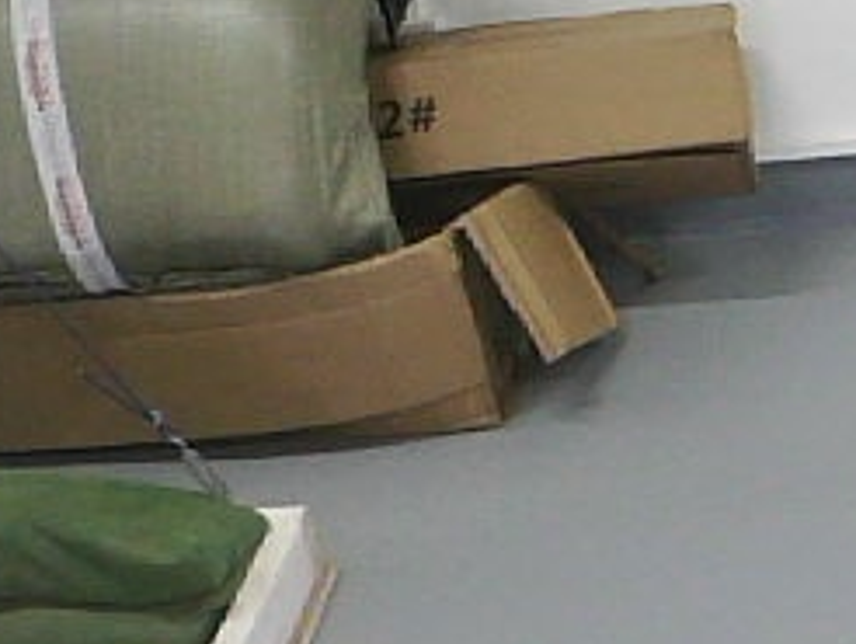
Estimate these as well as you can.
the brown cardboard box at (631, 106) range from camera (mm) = 2168
